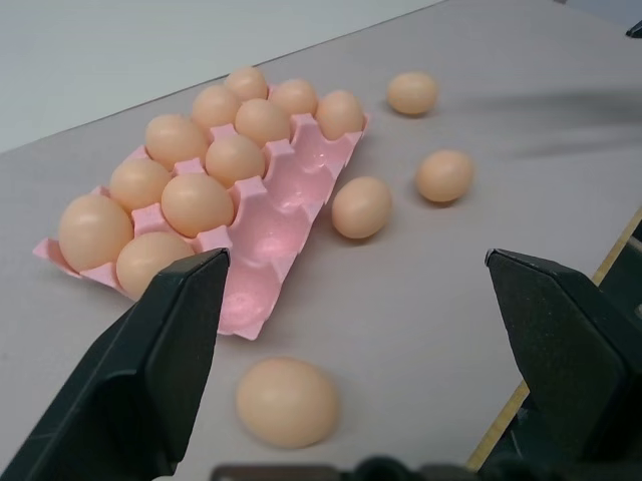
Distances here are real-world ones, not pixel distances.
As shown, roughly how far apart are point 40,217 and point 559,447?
1.000 feet

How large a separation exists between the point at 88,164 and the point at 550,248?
0.348m

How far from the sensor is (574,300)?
0.071 metres

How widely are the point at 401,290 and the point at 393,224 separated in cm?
5.6

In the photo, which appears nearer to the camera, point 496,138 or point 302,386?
point 302,386

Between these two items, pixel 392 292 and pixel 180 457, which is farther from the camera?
pixel 392 292

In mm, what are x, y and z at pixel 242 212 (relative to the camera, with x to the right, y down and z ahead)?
(-48, -18, 244)

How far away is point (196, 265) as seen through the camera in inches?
3.39

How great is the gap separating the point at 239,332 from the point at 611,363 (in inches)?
6.29

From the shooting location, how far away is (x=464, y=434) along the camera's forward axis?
7.72 inches

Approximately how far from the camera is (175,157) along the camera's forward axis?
0.860 feet

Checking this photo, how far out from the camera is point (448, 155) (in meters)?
0.289

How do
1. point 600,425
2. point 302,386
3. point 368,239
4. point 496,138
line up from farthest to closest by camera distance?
point 496,138
point 368,239
point 302,386
point 600,425

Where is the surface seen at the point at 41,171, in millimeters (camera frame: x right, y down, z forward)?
(-207, -53, 292)

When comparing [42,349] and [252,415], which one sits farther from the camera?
[42,349]

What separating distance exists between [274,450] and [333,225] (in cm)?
14.9

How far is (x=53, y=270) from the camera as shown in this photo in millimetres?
238

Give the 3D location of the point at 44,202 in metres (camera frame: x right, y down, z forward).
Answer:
(-0.191, -0.028, 0.272)

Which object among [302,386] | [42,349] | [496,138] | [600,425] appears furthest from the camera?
[496,138]

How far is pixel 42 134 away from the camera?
1.049 feet

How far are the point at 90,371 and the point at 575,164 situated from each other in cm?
39.9

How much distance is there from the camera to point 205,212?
22.8cm

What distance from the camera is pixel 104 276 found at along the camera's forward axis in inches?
8.02
